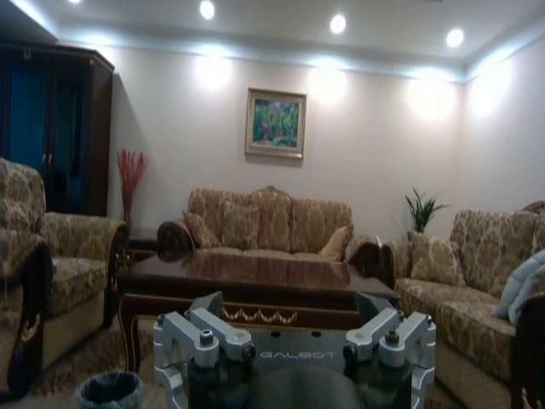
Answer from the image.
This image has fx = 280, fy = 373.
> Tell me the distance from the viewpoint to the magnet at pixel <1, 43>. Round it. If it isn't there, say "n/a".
n/a
> Give a pixel on any table, and its distance along the optical axis in cm. If it isn't there, say "n/a".
<247, 276>, 180 cm
